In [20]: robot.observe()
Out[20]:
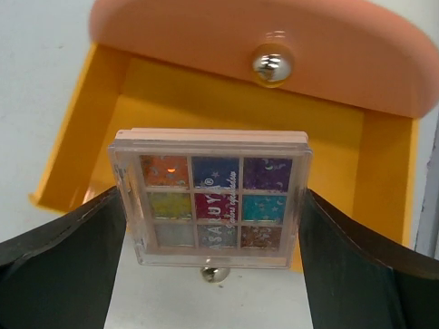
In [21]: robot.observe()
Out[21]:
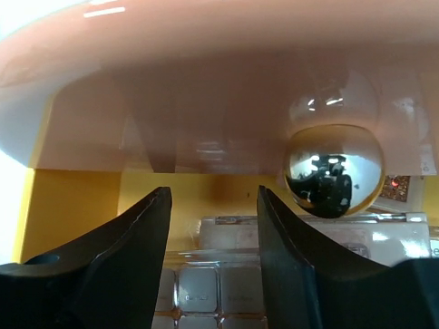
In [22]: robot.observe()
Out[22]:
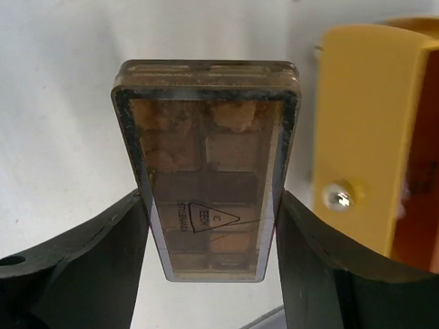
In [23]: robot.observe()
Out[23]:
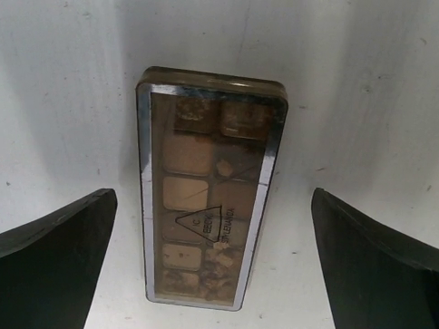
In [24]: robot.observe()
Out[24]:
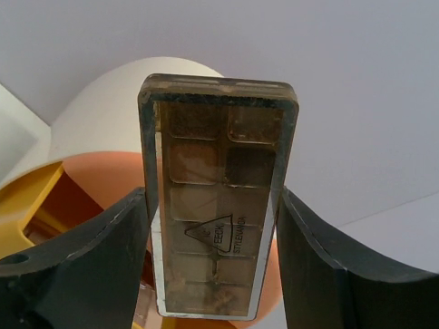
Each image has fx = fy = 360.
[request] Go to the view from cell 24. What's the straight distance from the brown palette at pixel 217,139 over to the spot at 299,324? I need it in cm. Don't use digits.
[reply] Six centimetres.
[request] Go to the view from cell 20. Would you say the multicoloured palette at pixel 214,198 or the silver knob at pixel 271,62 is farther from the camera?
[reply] The silver knob.
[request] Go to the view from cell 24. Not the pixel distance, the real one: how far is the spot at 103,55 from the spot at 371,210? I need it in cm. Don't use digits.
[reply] Forty-five centimetres.
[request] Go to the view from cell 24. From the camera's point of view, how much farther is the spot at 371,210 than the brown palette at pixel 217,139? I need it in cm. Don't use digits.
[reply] Forty-four centimetres.
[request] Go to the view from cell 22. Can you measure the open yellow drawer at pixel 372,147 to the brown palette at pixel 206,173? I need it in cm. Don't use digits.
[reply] Fourteen centimetres.
